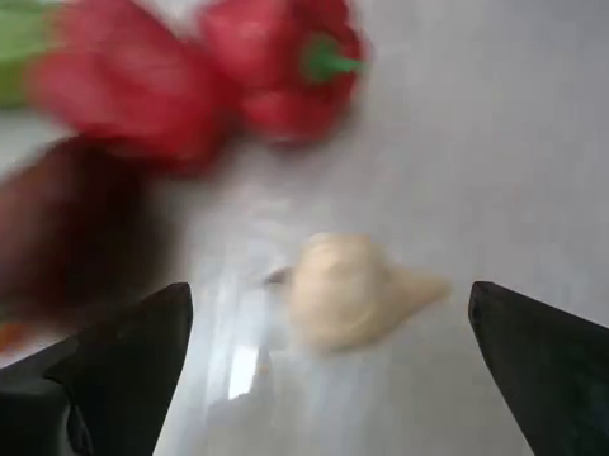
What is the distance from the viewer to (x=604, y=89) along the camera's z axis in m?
0.21

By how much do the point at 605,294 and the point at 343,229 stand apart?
0.373 feet

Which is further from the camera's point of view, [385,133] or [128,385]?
[385,133]

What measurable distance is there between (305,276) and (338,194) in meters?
0.06

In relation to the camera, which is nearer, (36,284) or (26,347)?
(36,284)

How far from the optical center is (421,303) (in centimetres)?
17.7

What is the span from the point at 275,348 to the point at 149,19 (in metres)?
0.15

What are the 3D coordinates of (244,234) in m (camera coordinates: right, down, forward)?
(-0.029, 0.003, 0.194)

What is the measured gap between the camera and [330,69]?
0.571ft

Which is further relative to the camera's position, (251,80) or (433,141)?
(433,141)

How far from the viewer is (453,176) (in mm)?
199

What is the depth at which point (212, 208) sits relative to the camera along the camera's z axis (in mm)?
200

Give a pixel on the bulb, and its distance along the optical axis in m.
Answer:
(347, 288), 0.143 m

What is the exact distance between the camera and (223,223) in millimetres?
197

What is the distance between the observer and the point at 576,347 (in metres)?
0.07

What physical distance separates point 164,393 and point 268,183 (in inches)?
5.07

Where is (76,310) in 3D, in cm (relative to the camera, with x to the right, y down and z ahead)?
(-8.1, 3.0, 14.3)

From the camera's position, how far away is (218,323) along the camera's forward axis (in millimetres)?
180
